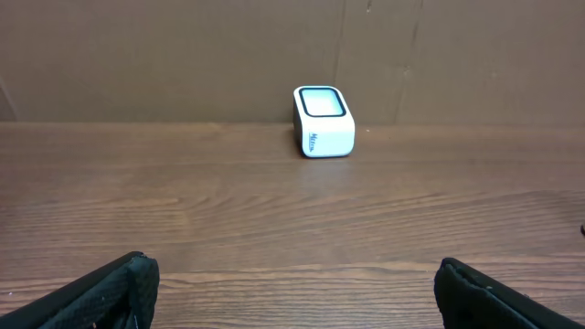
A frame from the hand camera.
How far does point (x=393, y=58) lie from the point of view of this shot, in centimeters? 58.9 cm
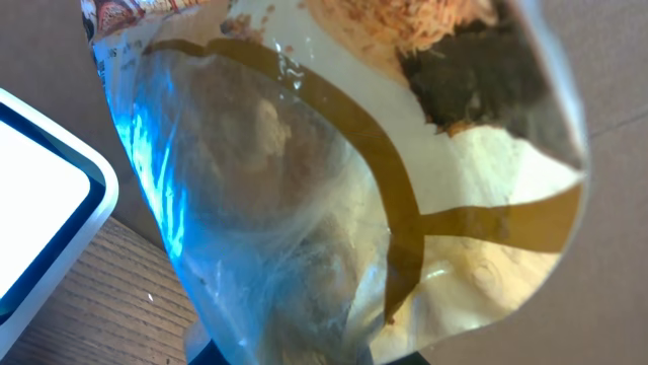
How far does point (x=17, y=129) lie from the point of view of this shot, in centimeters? 14.3 cm
